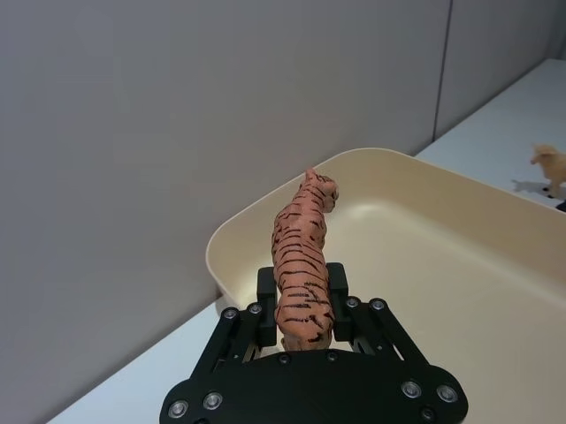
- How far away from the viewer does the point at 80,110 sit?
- Looks like 210mm.
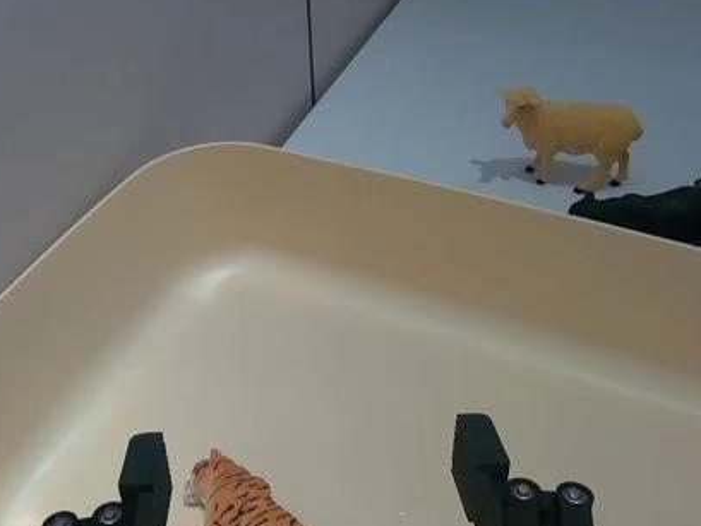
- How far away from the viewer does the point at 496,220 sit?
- Looks like 321mm.
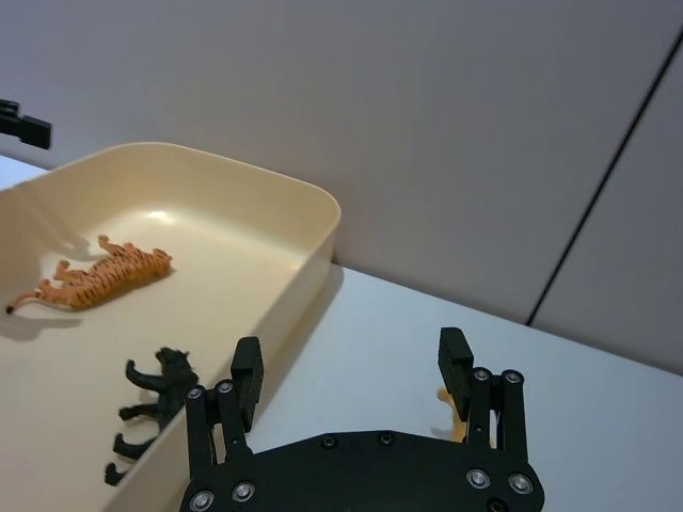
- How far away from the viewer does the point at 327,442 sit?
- Looks like 115mm.
